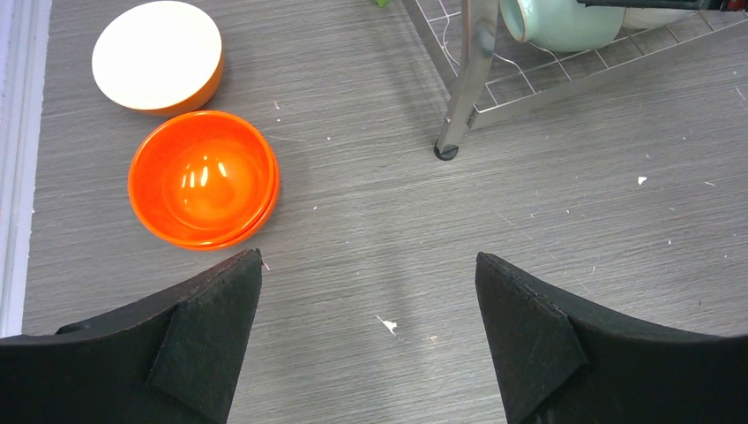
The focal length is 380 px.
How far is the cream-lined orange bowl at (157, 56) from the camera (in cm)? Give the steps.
Actual span ≈ 12.0 cm
Edges: (92, 58), (223, 58)
Span in pixels = 223 - 92 = 131 px
Distance = focal length * actual span / span in pixels = 380 * 12.0 / 131 = 34.8 cm
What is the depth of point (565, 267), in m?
0.342
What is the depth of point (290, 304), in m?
0.336
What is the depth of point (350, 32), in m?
0.415
